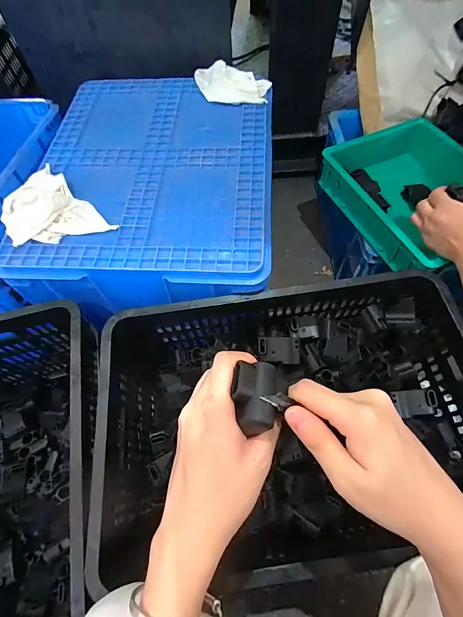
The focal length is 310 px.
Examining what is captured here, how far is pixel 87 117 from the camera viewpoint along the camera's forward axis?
0.66 metres

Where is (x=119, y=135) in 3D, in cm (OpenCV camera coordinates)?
(-22.9, -35.5, 64.1)

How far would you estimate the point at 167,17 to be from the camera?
2.140ft

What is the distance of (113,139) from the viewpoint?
2.085 feet

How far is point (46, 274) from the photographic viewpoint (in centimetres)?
49.9

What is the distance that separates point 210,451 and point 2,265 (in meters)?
0.50

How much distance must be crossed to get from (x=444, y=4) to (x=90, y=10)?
31.92 inches

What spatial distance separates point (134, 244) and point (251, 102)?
0.41m

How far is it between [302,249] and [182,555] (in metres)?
0.83

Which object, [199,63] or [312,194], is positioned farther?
[312,194]

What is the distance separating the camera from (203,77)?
0.69 metres

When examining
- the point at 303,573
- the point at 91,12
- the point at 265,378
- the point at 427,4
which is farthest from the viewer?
the point at 427,4

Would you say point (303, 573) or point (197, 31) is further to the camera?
point (197, 31)

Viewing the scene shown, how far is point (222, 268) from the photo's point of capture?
485 millimetres

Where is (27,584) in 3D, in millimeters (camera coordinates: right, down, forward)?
(-334, 452, 513)

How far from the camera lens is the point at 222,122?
64.0 centimetres

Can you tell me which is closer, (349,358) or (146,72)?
(349,358)

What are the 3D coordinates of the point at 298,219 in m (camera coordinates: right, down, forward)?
(0.206, -0.276, 0.966)

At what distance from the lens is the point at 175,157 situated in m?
0.61

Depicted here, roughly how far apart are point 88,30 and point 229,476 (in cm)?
90.6

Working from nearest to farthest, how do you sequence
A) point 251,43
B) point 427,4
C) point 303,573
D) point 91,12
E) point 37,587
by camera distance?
point 303,573
point 37,587
point 91,12
point 427,4
point 251,43

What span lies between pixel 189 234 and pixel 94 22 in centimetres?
54.6

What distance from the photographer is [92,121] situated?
65.8 cm
